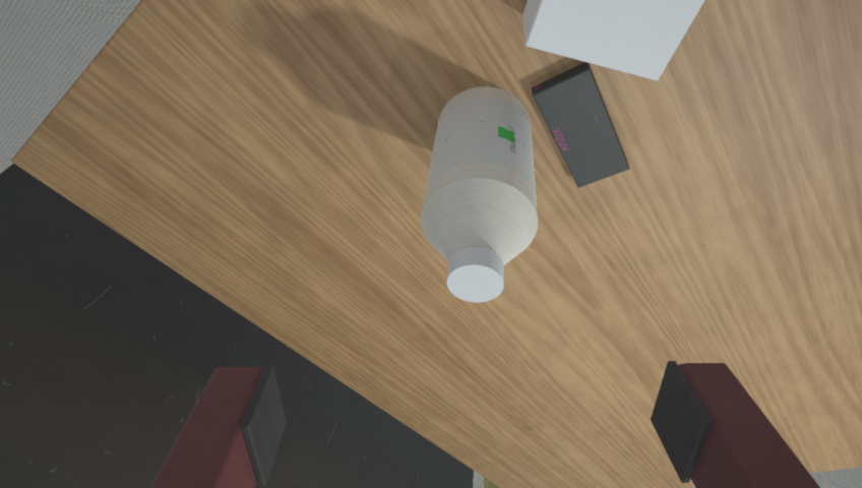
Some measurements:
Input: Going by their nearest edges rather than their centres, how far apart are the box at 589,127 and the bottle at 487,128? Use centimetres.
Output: ~1.0 centimeters.
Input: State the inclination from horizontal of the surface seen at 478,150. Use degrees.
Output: ~90°.
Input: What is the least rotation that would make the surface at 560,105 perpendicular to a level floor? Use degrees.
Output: ~90°.
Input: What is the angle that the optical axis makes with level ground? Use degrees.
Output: ~45°.
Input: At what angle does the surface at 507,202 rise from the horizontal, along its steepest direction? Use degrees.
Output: ~55°.
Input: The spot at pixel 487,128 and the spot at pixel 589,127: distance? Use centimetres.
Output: ~8.6 centimeters.
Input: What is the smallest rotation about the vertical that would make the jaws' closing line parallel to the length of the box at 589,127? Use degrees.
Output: ~59°.
